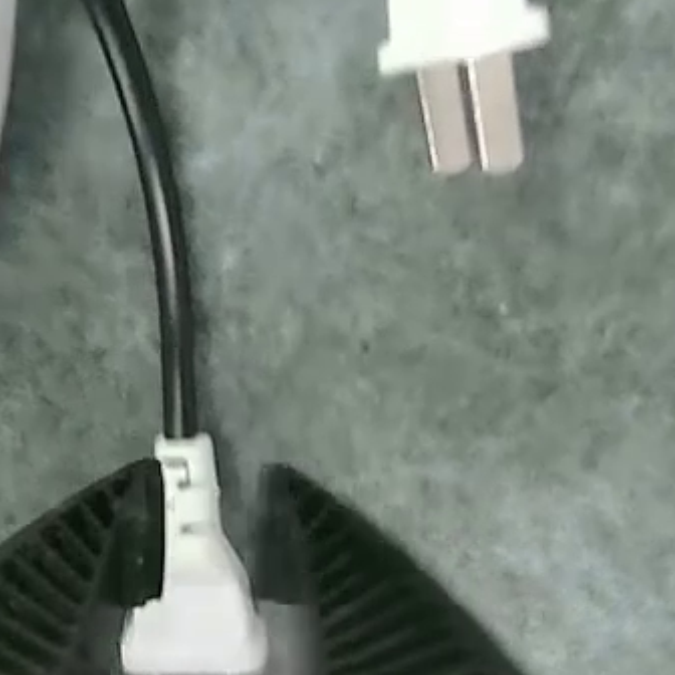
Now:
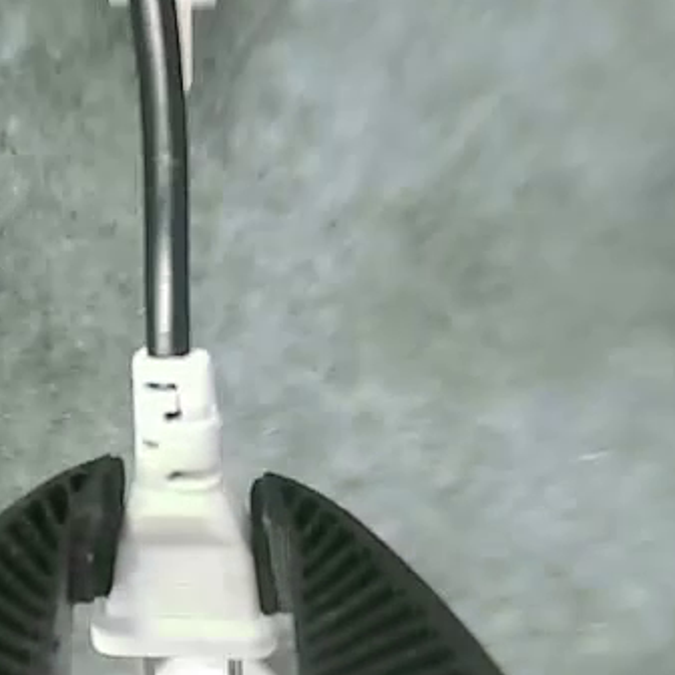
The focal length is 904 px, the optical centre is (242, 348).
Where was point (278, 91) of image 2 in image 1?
[615, 139]
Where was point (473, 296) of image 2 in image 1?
out of view
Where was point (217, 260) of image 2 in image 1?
[562, 373]
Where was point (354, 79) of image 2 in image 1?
out of view
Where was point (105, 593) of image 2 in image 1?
on the gripper
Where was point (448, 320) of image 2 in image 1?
out of view
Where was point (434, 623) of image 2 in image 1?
on the gripper
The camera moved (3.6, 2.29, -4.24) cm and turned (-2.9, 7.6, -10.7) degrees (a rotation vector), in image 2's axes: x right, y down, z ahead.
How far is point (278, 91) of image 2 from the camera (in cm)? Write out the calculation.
Same point in image 1: (615, 139)
Lens distortion: small
Corrected for the turn = (615, 139) rotated by (2.9, -7.6, 10.7) degrees = (520, 161)
Parallax in x = 520 - 278 = 242 px
Pixels from centre = 520 - 242 = 278 px
Depth = (focal length × move right - pixels from centre × move ahead) / parallax = (904 × 3.6 - 278 × (-4.24)) / 242 = (3254.4 - (-1178.72)) / 242 = 4433.12 / 242 = 18.3 cm
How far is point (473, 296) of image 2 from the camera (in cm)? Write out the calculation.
Same point in image 1: out of view, so can't triangulate
Estimated depth ≈ 19.6 cm
